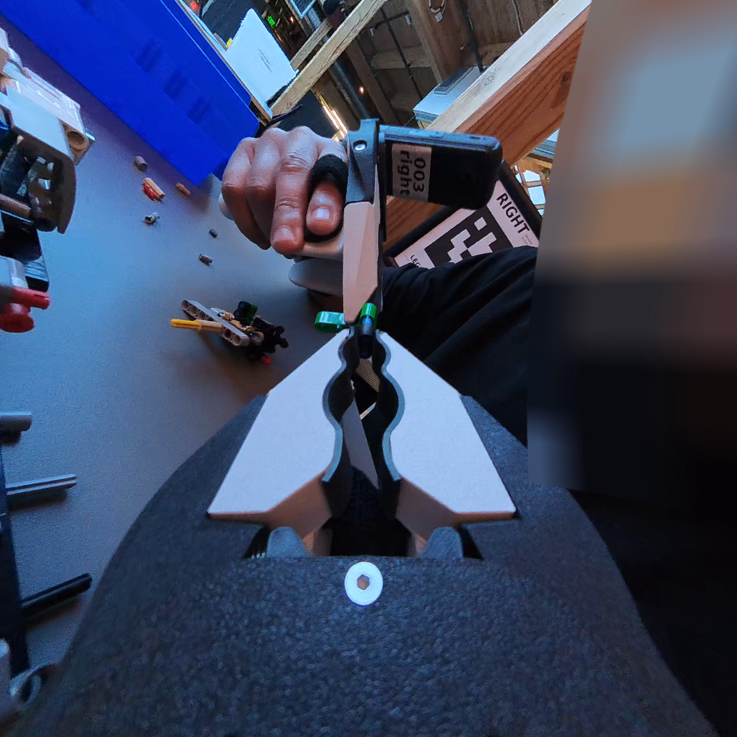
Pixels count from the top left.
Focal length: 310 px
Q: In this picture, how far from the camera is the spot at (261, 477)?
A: It's about 7.1 cm away.
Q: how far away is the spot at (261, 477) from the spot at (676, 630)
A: 28.4 cm or so.
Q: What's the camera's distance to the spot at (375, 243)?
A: Estimated at 16.4 cm.
